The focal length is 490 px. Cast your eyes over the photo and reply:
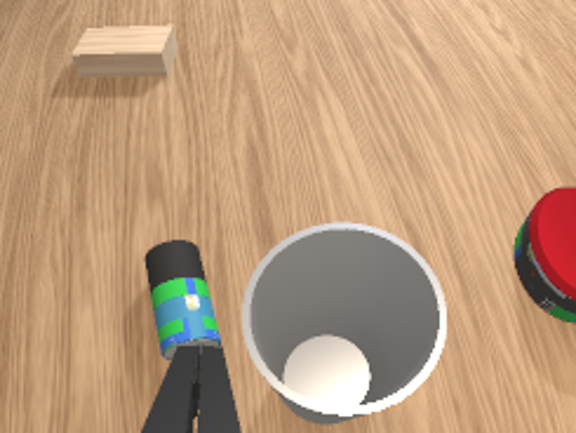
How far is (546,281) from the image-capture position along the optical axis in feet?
0.84

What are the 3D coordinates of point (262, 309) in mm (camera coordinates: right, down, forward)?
(-10, 38, 193)

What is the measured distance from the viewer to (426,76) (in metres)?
0.39

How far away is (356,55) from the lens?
0.40 metres

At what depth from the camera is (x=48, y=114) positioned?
0.37 meters

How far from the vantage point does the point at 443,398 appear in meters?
0.25

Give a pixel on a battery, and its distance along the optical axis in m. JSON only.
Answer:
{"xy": [179, 297], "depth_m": 0.249}

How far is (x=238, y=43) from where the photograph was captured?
16.36 inches

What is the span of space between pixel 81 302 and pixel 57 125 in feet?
0.55

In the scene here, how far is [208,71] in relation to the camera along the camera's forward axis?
395mm

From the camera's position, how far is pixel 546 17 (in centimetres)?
44.7

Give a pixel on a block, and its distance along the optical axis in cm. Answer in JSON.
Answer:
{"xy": [125, 52], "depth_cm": 37.2}

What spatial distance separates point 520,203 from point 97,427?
30.8cm

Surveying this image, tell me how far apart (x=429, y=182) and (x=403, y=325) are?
0.15 metres

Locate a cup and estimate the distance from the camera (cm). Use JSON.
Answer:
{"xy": [344, 321], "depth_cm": 25.1}

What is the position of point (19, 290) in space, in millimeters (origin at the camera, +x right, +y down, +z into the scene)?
(-176, 51, 284)
